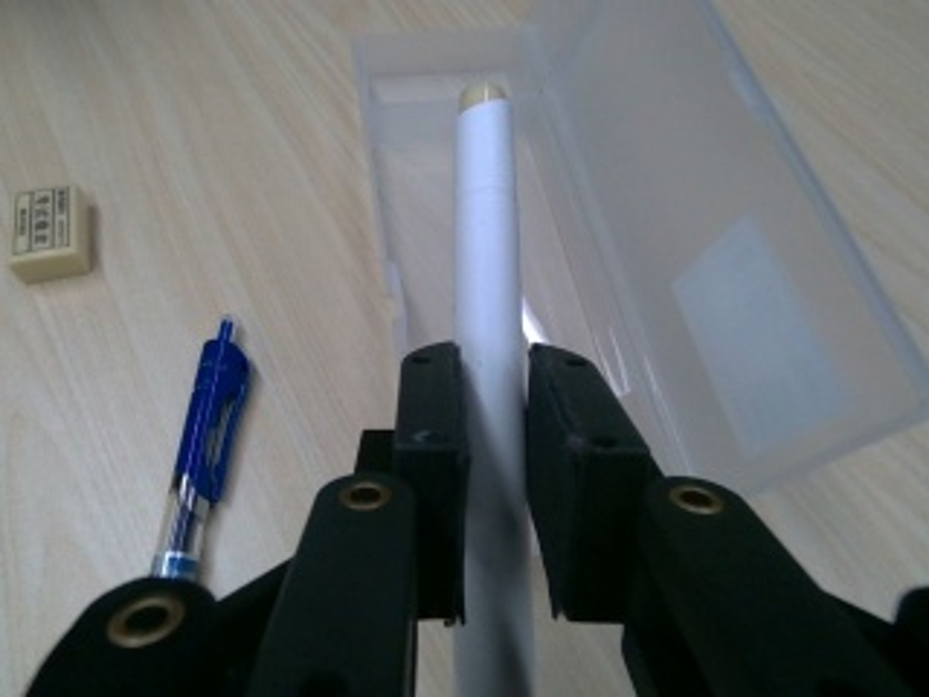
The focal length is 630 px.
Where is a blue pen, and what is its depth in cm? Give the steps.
Location: (222, 378)
Edges: (180, 444), (228, 455)
Apparent size = √((228 − 180)² + (455 − 444)²) = 49 px
Physical size ≈ 1.4 cm
Distance from the camera = focal length × physical size ÷ apparent size = 630 × 1.4 ÷ 49 = 18.0 cm
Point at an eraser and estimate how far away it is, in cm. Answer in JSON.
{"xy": [50, 239], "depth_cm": 21.1}
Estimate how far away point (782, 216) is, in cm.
14.4
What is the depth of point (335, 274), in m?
0.23
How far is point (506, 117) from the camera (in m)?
0.11
